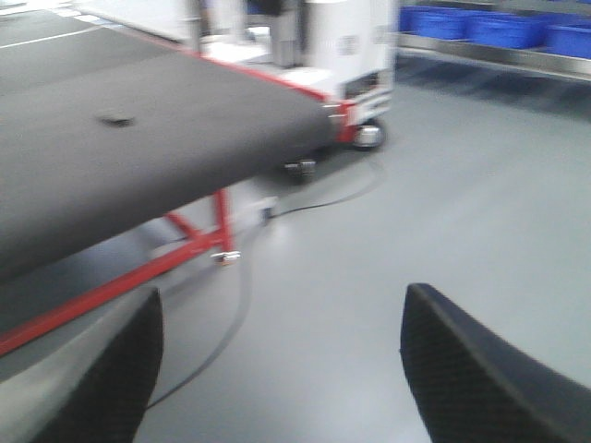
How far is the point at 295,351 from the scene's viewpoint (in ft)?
4.367

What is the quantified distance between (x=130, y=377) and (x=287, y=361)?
49.98 inches

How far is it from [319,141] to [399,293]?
79.9cm

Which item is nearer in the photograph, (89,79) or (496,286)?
(89,79)

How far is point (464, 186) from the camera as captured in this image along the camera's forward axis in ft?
7.258

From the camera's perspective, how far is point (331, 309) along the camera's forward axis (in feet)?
4.945

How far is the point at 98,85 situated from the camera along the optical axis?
3.479ft

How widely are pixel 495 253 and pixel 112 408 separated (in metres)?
1.888

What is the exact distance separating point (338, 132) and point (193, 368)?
0.764 m

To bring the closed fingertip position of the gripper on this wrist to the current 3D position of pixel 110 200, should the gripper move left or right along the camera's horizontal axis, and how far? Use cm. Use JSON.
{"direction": "left", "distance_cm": 25.4}

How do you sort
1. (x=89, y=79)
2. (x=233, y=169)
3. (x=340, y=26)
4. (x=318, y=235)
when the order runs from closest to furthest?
(x=233, y=169) → (x=89, y=79) → (x=318, y=235) → (x=340, y=26)

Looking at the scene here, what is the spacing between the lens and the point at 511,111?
300.6cm

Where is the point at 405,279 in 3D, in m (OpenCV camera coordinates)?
(0.433, 0.281, 1.649)

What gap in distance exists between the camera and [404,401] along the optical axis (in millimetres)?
1183

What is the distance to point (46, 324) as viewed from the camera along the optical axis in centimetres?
140.9

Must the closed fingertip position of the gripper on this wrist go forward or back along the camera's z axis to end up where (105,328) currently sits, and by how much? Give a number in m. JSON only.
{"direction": "back", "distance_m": 0.027}

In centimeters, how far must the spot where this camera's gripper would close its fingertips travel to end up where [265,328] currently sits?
133.8

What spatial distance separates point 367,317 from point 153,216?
0.952 metres

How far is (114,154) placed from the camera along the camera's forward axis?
0.760m

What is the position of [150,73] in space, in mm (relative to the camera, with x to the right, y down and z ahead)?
(-339, -320, 1145)

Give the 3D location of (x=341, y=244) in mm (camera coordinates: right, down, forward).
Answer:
(223, 172, 1828)

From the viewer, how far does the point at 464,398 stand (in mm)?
89

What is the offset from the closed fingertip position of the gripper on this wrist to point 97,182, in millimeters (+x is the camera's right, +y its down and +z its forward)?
(-280, -59, 562)

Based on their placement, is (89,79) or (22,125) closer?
(22,125)

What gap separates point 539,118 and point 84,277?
2.738m

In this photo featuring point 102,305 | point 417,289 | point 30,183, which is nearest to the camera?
point 417,289

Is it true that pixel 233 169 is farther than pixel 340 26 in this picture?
No
